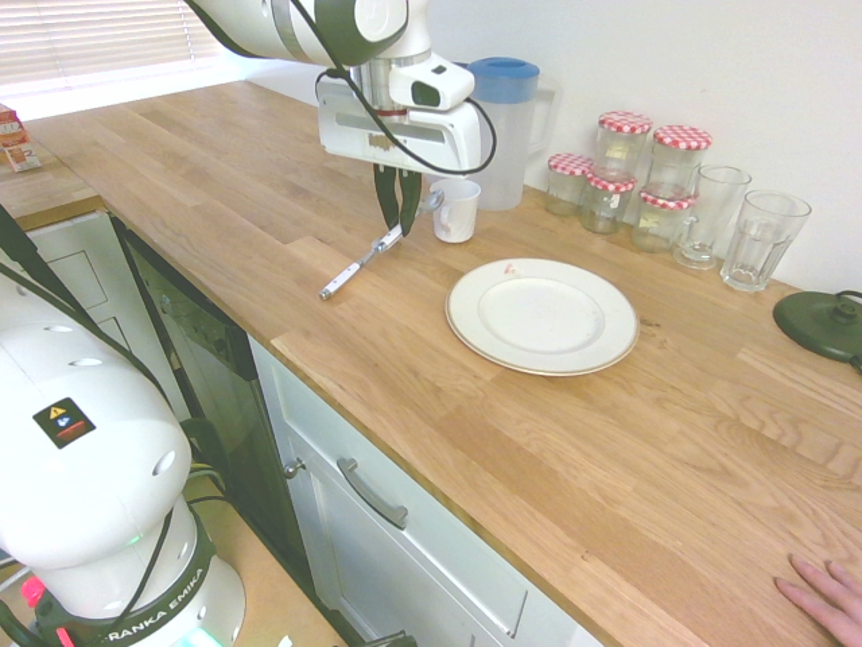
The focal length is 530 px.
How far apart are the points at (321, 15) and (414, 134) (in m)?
0.180
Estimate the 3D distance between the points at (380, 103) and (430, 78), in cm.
5.8
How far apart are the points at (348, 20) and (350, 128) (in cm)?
19.2
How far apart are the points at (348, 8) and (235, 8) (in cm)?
11.0
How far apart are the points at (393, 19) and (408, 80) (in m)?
0.072
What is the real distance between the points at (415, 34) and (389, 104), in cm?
6.9
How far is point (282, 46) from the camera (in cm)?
46.0
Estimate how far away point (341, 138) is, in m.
0.623
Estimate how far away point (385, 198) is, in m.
0.655
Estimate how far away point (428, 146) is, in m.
0.575
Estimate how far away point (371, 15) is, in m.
0.432
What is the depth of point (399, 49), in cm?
51.2
